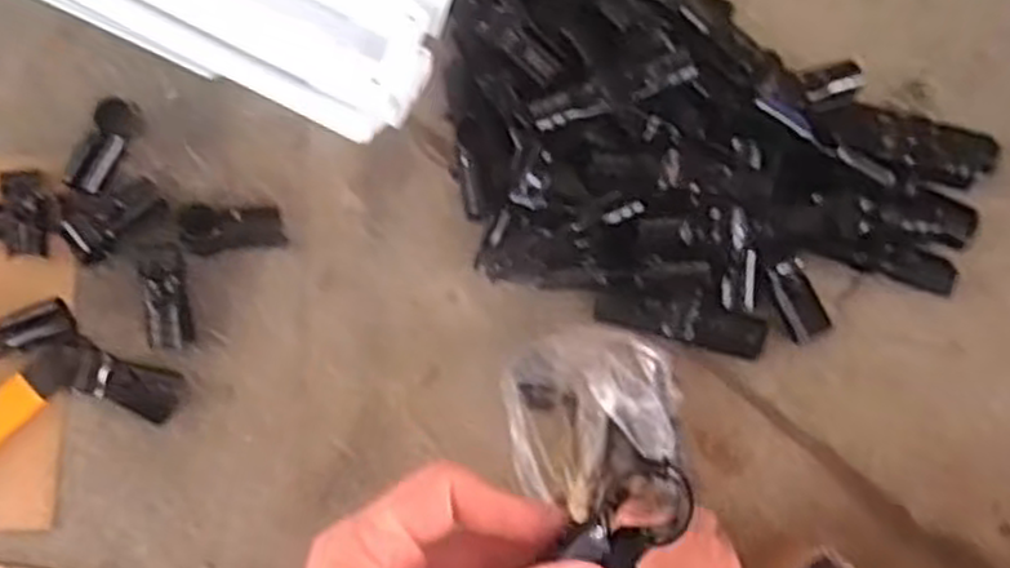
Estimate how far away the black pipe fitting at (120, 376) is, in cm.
69.9
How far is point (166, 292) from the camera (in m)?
0.703
